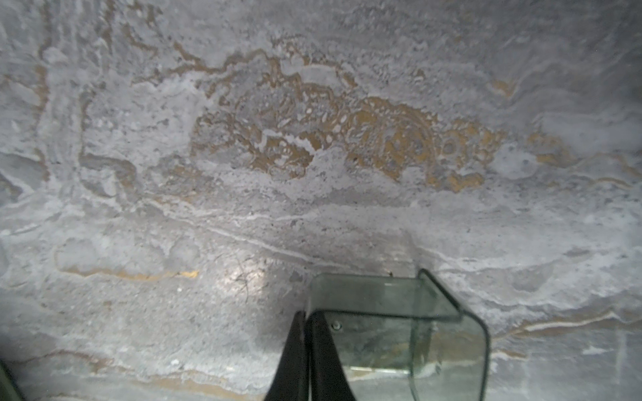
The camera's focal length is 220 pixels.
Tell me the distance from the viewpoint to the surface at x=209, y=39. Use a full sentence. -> The distance from the camera to the surface at x=209, y=39 comes out to 8.7 cm.
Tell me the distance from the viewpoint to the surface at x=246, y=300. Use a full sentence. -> The distance from the camera to the surface at x=246, y=300 comes out to 10.3 cm.
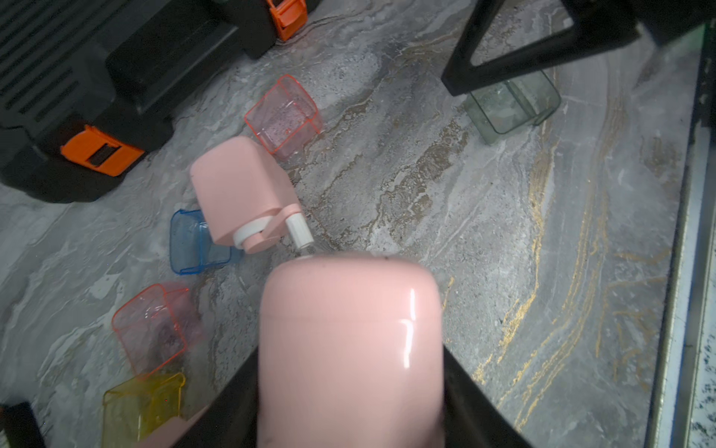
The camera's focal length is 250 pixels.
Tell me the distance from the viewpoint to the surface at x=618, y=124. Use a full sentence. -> The distance from the camera to the surface at x=618, y=124 comes out to 21.9 cm.
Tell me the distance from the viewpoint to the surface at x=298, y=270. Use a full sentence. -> The distance from the camera to the surface at x=298, y=270 comes out to 7.2 cm.
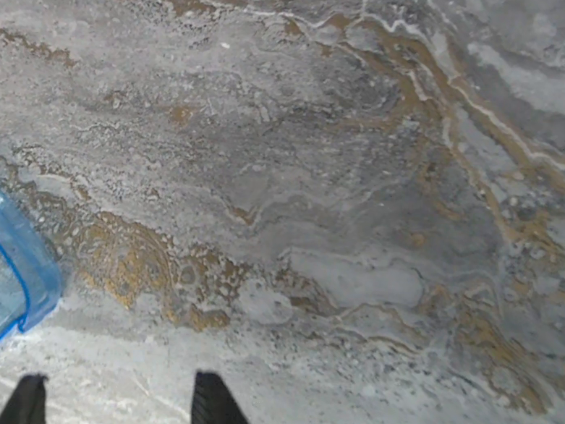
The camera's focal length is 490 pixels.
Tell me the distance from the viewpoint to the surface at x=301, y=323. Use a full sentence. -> The distance from the camera to the surface at x=301, y=323 comes out to 17.5 cm.
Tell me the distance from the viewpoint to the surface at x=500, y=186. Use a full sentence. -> The distance from the camera to the surface at x=500, y=186 comes out to 17.9 cm.
